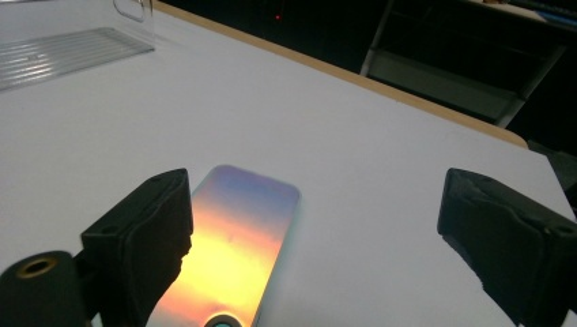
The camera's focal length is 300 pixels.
Checking: how far is the case @ column 238, row 239 from my camera right now? Roughly is fine. Spell it out.
twenty centimetres
Checking: how far is the spot at column 60, row 195 from my camera right now? Roughly is fine. Spell it out.
twenty centimetres
Checking: how far is the spot at column 490, row 76 from my camera right now? Roughly is fine. Spell it out.
one hundred forty-nine centimetres
